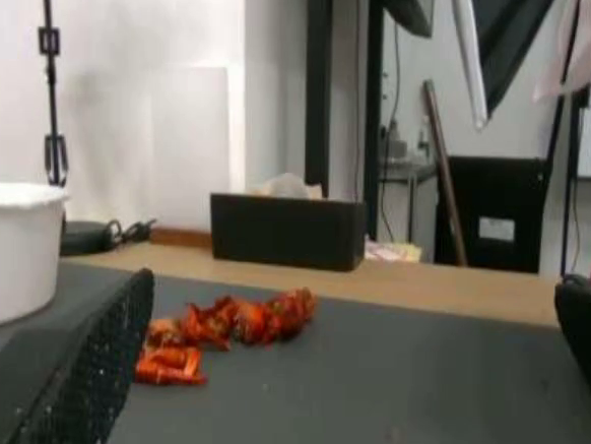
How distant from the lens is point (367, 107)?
1466mm

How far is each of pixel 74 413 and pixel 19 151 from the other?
3.764 feet

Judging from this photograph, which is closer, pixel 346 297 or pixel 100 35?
pixel 346 297

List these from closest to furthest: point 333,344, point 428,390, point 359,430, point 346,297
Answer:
point 359,430 < point 428,390 < point 333,344 < point 346,297

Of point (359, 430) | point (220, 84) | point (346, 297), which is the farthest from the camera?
point (220, 84)

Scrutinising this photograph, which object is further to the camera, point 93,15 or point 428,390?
point 93,15

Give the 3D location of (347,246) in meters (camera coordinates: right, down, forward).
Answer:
(0.078, 0.028, 0.728)

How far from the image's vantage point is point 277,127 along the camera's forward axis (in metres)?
1.03

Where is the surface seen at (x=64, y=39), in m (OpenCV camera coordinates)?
(-0.458, -0.271, 1.009)

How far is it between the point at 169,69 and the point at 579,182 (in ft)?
7.23

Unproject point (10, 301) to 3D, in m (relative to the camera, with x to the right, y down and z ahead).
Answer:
(-0.279, 0.059, 0.487)

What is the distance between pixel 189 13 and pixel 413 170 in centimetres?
122.6

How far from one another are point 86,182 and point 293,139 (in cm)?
44.0

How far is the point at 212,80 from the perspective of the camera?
2.760ft

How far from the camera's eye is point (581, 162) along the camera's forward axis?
2.26 m

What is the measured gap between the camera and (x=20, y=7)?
103.6 cm

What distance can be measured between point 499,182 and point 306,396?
2.48 m

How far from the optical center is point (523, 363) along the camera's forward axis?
438mm

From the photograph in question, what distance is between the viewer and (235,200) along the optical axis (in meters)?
0.76

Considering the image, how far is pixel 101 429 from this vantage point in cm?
9.8

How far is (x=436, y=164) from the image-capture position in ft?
8.87

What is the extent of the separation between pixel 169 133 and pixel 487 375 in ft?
2.16
